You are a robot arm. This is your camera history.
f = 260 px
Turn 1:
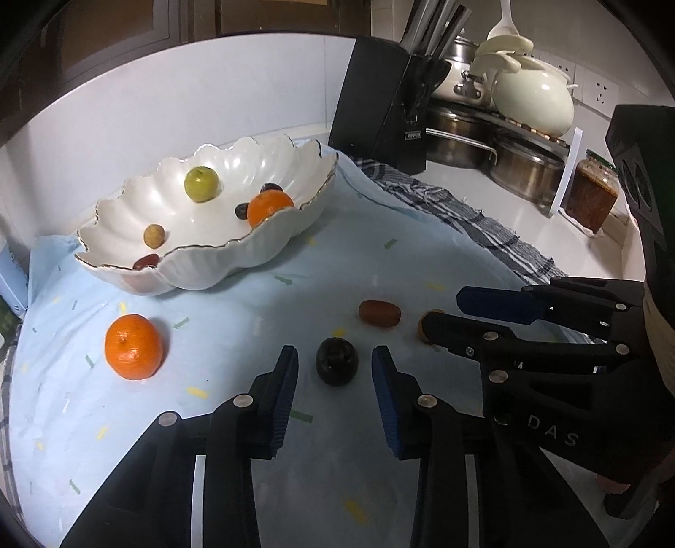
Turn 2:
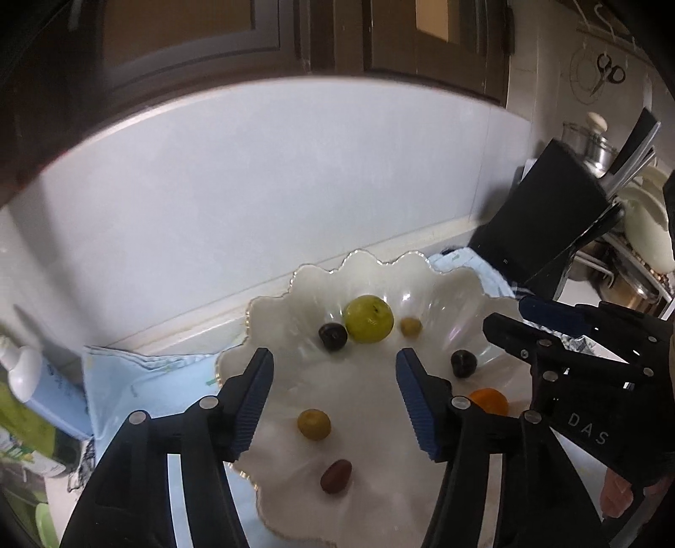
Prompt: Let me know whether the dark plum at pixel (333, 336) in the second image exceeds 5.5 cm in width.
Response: No

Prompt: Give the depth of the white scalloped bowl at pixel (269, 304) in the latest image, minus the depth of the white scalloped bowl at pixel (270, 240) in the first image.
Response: 6.0 cm

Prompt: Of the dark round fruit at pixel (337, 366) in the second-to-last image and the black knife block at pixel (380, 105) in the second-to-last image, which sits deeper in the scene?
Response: The black knife block

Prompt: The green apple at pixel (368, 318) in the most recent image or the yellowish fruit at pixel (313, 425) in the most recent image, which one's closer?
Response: The yellowish fruit

